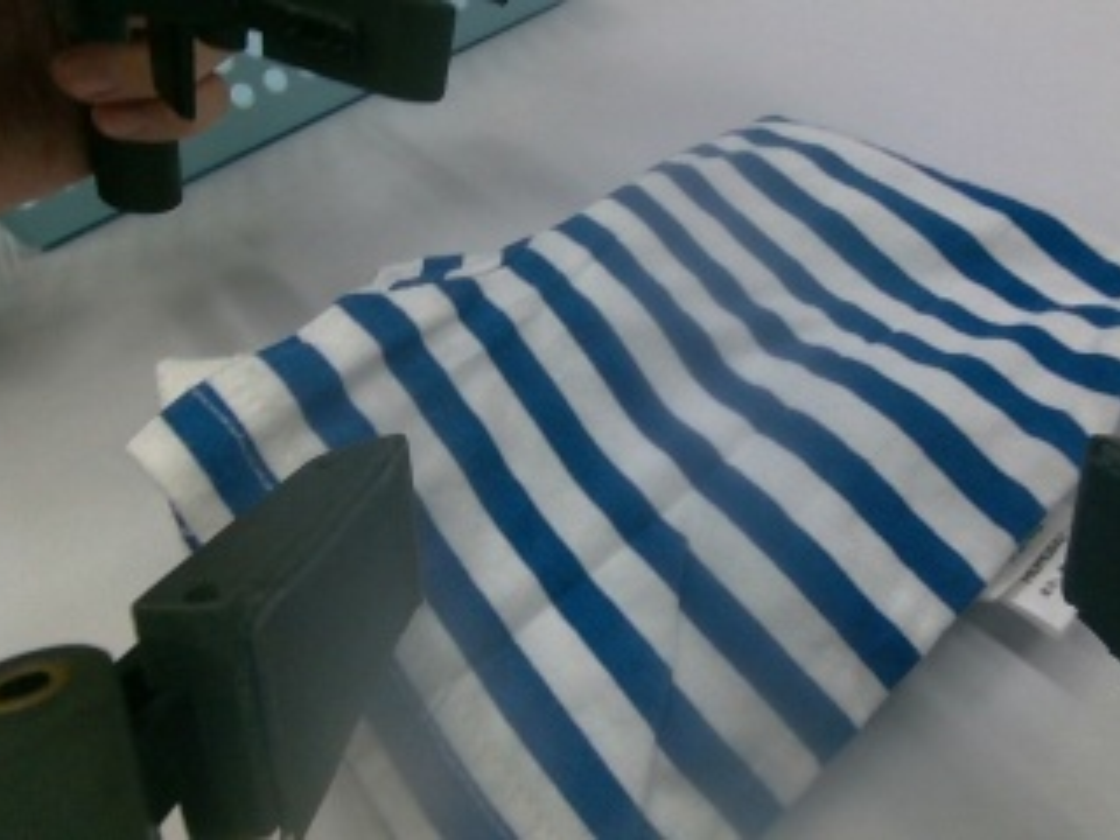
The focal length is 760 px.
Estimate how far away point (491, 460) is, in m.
0.155
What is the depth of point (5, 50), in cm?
21.0
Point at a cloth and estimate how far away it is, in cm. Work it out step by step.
Location: (701, 435)
Edges: (598, 203), (828, 756)
Span in the image = √((828 - 598)² + (756 - 203)²) = 599 px
Physical span ≈ 13.8 cm
Depth = focal length · physical span / span in the image = 760 · 13.8 / 599 = 17.5 cm
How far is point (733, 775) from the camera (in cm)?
13.6
